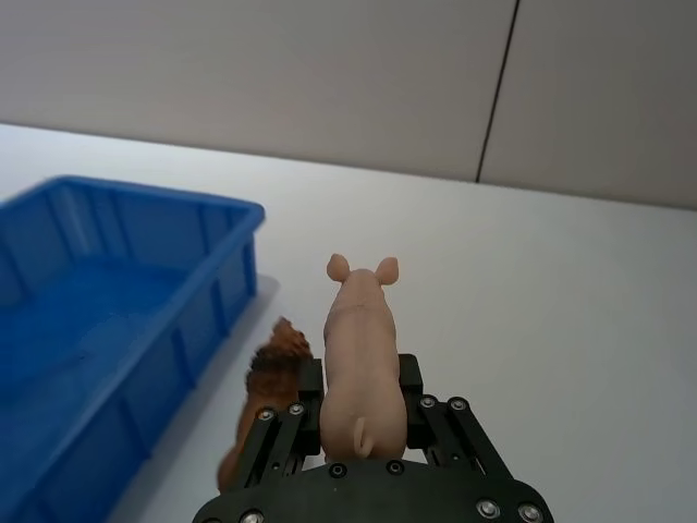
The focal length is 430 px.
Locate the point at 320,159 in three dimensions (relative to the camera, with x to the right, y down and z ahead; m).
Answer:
(-0.035, -0.138, 0.578)

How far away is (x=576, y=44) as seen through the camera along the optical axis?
44.3 centimetres

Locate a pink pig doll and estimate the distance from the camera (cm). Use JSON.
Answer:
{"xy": [359, 338], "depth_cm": 15.8}

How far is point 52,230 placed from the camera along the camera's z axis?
335mm

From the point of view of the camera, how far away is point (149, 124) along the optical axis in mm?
601

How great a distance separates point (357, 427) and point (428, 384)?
15.1 cm

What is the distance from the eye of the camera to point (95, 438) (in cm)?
18.0

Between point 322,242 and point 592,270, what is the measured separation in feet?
0.82

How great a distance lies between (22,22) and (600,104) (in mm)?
717

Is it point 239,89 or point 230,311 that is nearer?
point 230,311

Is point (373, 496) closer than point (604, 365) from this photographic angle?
Yes

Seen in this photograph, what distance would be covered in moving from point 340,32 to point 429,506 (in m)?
0.50

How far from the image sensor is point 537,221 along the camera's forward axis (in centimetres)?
46.4

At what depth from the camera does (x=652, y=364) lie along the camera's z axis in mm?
298

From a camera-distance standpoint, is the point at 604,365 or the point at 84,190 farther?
the point at 84,190

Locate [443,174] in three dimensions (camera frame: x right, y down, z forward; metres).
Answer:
(0.125, -0.112, 0.552)

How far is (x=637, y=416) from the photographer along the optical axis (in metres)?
0.26

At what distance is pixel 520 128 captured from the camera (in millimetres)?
502
